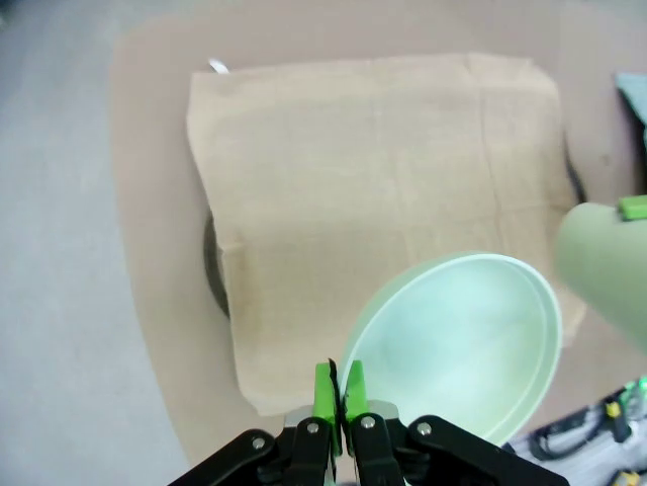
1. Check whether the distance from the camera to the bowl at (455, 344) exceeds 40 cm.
No.
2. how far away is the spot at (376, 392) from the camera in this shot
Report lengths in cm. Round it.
17 cm.
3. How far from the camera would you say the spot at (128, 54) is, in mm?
344 mm.
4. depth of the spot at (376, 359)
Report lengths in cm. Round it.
17 cm.
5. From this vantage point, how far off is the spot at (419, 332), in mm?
168 mm.
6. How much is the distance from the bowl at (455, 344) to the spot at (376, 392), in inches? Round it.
2 in.
